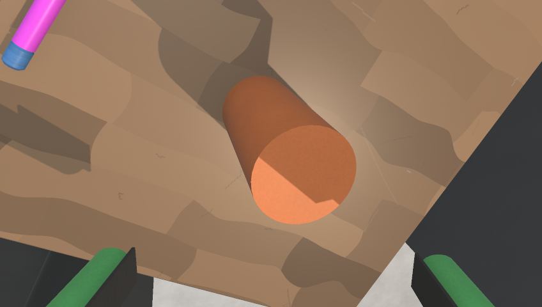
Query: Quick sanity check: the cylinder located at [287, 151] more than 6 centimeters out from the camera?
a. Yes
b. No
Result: a.
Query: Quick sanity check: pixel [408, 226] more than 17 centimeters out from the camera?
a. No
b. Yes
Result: b.
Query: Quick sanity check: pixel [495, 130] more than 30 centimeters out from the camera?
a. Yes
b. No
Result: a.
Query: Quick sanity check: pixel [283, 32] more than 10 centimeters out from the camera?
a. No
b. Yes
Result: b.
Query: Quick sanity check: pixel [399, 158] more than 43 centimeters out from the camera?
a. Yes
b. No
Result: b.
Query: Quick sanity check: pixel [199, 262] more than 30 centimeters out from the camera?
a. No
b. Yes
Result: a.
